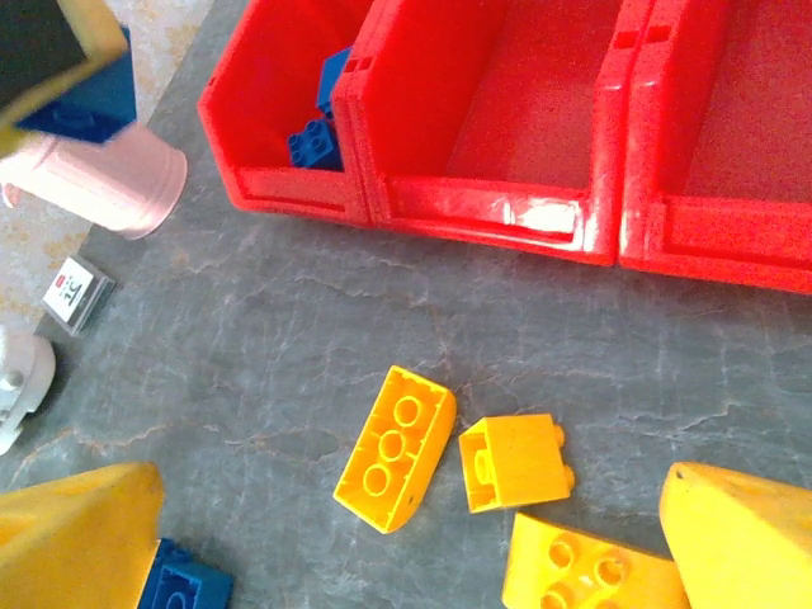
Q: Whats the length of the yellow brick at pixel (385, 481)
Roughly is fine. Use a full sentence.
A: The span of the yellow brick at pixel (385, 481) along its longest direction is 0.06m.
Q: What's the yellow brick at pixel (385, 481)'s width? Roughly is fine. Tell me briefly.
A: The yellow brick at pixel (385, 481) is roughly 0.04m across.
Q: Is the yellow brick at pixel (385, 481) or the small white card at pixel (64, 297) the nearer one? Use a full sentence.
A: The nearer to the camera, of the yellow brick at pixel (385, 481) and the small white card at pixel (64, 297), is the yellow brick.
